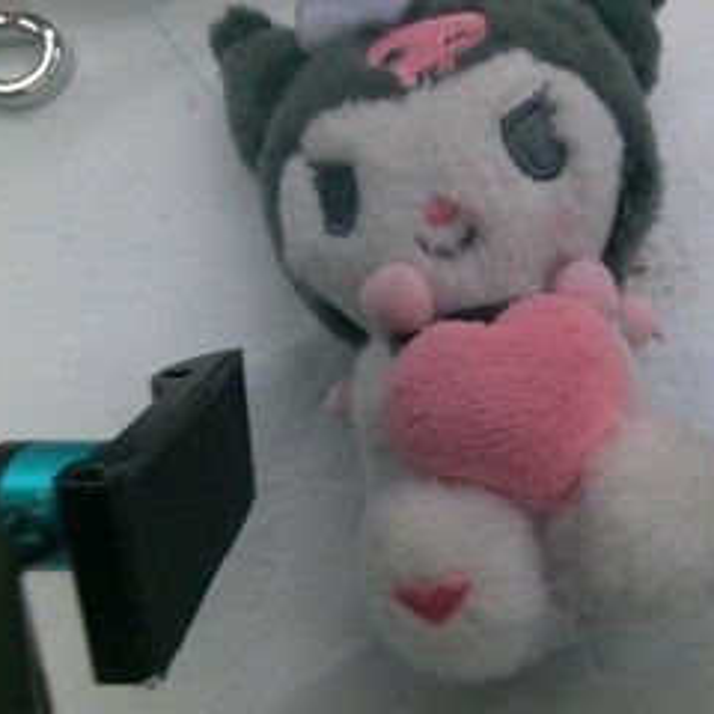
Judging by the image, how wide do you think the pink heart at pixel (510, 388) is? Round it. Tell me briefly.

Edge to edge, the pink heart at pixel (510, 388) spans 1 inch.

